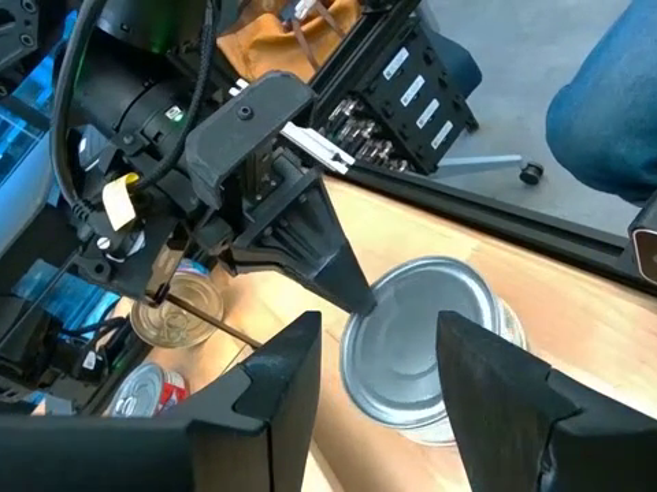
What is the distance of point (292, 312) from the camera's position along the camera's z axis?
1.326 feet

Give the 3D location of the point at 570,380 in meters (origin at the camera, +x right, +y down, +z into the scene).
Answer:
(0.037, 0.021, 0.066)

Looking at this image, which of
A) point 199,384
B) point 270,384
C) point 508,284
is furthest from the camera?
point 199,384

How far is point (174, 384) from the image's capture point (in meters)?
0.417

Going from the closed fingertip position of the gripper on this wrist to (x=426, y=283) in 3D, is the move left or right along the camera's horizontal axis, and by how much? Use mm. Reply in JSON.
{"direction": "right", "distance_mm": 36}

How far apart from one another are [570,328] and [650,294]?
4.3 cm

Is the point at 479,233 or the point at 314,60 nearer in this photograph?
the point at 479,233

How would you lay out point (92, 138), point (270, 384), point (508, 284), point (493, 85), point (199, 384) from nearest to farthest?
point (270, 384)
point (92, 138)
point (508, 284)
point (199, 384)
point (493, 85)

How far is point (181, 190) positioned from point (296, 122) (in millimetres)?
74

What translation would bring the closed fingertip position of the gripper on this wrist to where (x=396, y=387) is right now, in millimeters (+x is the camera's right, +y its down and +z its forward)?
(19, 47, 100)

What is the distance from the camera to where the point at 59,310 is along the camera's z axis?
0.523 m

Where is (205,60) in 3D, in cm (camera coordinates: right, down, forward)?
(-5.8, -8.9, 21.4)

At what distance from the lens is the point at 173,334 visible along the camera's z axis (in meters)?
0.449

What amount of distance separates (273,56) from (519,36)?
1068 millimetres

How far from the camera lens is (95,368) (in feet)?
1.680

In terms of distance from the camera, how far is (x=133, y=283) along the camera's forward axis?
213 millimetres

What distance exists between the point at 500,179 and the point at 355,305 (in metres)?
1.205

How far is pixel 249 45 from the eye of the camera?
112.6 centimetres

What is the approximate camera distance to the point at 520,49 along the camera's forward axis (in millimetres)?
1599

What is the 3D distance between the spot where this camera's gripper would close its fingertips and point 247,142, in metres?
0.090

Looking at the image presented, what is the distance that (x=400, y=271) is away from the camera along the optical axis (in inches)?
9.21

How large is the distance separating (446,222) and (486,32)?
1805 mm

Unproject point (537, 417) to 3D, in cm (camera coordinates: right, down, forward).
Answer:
(2.9, 2.4, 6.1)

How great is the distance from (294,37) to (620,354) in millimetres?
1036

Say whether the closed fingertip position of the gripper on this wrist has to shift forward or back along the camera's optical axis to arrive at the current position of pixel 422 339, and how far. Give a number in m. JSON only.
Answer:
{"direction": "forward", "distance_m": 0.103}

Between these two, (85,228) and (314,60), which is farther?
(314,60)

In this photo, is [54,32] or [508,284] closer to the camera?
[54,32]
